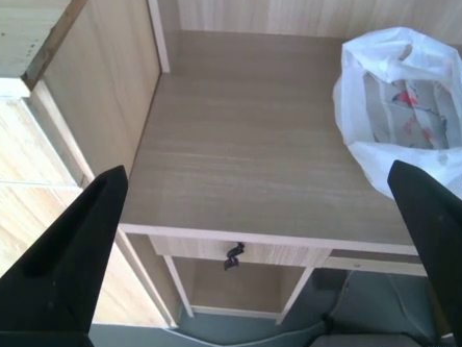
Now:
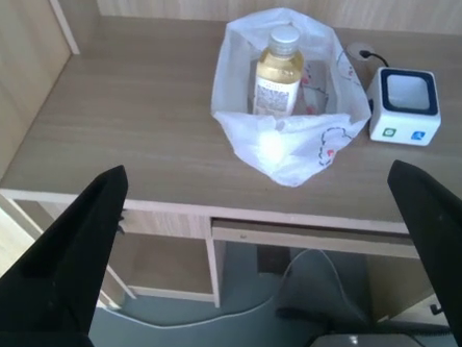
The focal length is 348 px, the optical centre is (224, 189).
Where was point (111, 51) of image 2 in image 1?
[202, 69]
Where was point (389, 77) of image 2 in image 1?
out of view
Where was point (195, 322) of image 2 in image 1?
[256, 341]
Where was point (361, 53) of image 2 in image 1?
out of view
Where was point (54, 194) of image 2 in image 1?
[181, 229]
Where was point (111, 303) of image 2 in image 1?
[172, 323]
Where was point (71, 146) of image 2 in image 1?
[185, 175]
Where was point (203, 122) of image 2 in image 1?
[321, 148]
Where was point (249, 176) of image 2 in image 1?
[381, 207]
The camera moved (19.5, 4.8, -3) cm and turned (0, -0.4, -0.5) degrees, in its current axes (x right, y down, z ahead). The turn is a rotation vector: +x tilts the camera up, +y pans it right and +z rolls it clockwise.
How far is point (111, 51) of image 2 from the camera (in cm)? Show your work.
Same point in image 1: (202, 69)
Lens distortion: small
Without the rotation = (202, 69) rotated by (0, 0.4, 0.5) degrees = (205, 69)
Disparity in x = 205 − 111 = 94 px
Pixels from centre = 205 − 224 = -19 px
Depth = (focal length × move right − pixels from centre × move ahead) ÷ disparity = (348 × 19.5 − (-19) × (-3)) ÷ 94 = (6786 − 57) ÷ 94 = 6729 ÷ 94 = 71.6 cm
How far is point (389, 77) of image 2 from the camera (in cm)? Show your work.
Same point in image 1: out of view, so can't triangulate
Depth ≈ 57.0 cm
